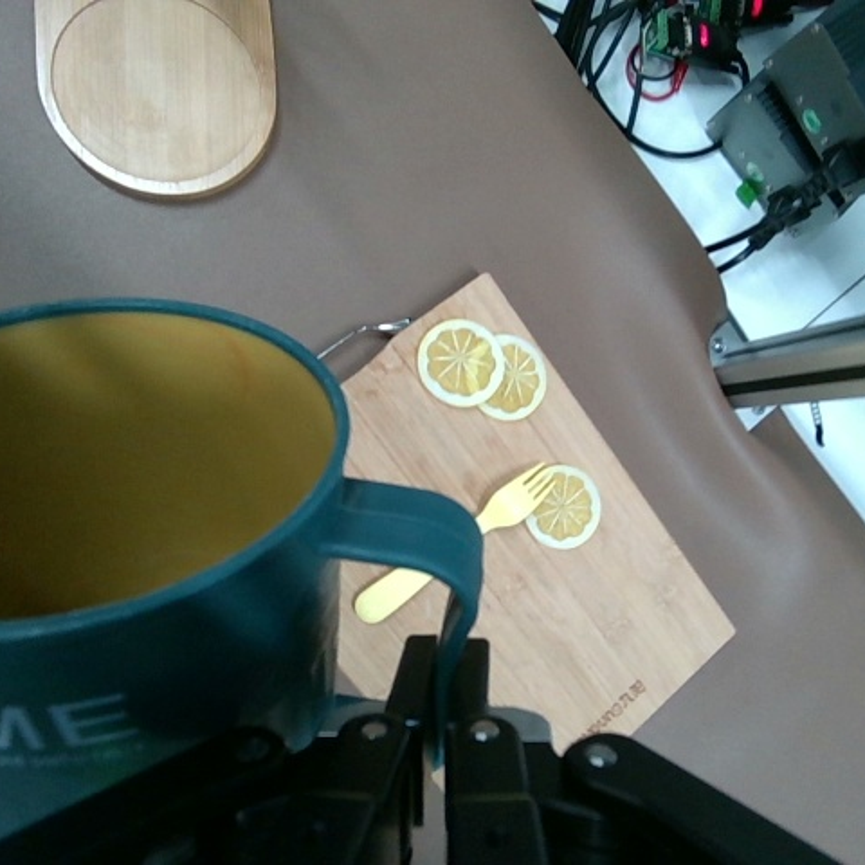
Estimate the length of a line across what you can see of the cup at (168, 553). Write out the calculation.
Actual span ≈ 8.0 cm
Endpoints: (93, 301), (221, 731)
Apparent span = √((221 - 93)² + (731 - 301)²) = 449 px
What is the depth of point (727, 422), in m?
0.535
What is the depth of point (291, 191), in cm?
46.2
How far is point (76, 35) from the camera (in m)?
0.418
